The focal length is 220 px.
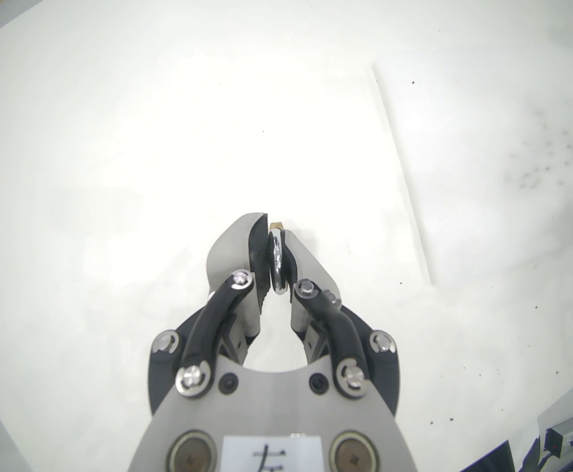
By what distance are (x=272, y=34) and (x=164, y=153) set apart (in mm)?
135

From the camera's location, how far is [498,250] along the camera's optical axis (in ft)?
0.584

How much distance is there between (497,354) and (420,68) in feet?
0.884

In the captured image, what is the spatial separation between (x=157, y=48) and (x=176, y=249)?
170mm

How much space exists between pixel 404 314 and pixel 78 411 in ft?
0.990

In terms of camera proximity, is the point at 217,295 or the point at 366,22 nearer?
the point at 217,295

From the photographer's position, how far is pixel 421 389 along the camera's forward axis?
0.181 metres

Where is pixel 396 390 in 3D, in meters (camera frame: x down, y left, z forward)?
(0.048, -0.037, 0.064)

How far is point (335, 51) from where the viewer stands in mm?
172

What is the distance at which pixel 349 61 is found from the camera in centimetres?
17.3

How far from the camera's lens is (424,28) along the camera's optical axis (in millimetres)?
174

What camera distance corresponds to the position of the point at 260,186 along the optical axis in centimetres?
17.2

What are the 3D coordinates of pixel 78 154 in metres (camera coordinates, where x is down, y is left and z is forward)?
(-0.067, 0.166, 0.167)

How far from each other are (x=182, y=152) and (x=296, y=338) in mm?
178

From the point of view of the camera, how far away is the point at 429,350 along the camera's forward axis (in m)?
0.180

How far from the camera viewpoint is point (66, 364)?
17.1cm

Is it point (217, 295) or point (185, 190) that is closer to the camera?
point (217, 295)

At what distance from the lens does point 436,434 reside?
183mm

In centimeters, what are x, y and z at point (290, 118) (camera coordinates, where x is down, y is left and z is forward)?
(-9.6, -1.0, 17.2)

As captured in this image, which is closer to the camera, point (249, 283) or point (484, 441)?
point (249, 283)

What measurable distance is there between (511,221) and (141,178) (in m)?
0.322
